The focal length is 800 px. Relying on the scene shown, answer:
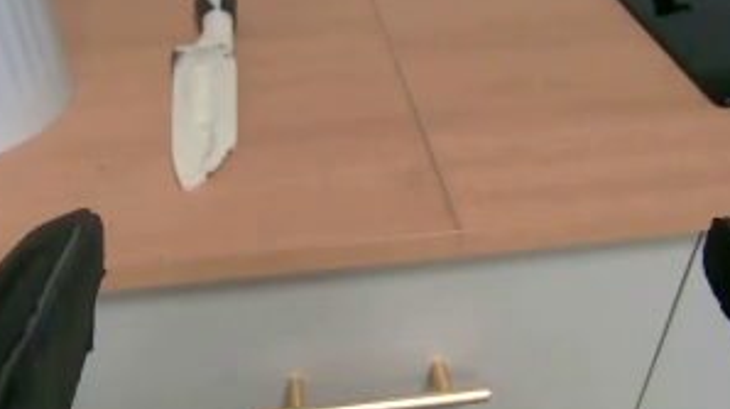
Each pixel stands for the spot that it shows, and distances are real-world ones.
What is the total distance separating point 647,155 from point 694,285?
0.07m

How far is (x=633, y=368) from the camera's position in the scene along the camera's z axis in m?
0.46

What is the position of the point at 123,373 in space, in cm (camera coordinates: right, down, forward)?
(-12.4, 8.6, 40.1)

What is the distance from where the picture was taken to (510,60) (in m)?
0.48

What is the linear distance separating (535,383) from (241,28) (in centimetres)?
28.0

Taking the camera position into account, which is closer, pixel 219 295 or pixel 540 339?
pixel 219 295

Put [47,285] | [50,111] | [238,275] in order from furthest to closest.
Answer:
[50,111] > [238,275] > [47,285]

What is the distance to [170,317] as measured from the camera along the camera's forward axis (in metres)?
0.38

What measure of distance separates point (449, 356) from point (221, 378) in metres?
0.12

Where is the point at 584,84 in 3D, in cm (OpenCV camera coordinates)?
(12.0, -6.6, 46.0)

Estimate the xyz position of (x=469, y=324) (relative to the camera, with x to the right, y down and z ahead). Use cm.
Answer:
(5.1, 6.2, 41.4)

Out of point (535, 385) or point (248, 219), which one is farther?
point (535, 385)

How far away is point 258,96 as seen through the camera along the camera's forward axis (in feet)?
1.47

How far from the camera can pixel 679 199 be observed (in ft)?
1.24

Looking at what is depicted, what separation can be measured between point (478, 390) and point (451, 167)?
12.0 cm

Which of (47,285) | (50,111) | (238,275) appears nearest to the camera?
(47,285)

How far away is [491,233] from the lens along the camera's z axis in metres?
0.36

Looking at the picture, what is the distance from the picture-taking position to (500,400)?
460 millimetres

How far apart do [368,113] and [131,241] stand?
0.15 m

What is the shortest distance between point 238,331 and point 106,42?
21.7 centimetres

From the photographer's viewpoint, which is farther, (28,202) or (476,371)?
(476,371)

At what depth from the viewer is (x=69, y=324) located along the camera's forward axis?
110mm

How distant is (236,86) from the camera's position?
1.498 ft
